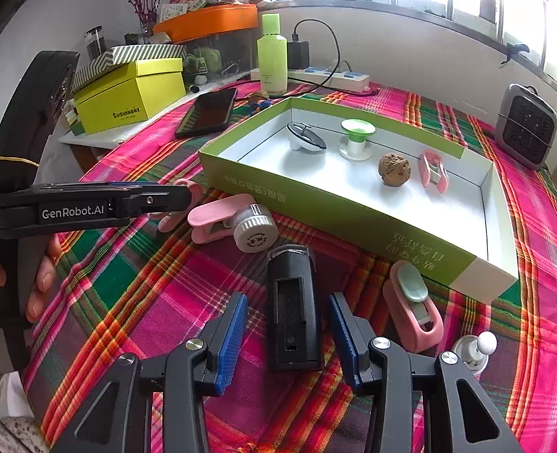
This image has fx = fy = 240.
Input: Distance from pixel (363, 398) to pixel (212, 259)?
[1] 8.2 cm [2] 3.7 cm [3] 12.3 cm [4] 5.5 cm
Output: 3
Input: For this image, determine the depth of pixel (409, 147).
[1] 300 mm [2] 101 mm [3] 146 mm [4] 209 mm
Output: 4
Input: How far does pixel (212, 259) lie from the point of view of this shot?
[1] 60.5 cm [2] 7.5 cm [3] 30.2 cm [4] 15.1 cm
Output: 4
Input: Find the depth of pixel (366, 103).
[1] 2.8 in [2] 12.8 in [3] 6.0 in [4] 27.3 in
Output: 2
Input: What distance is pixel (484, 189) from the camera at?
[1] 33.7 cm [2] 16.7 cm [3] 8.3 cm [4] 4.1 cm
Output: 2
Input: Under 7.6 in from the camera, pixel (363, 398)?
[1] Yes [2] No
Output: 1
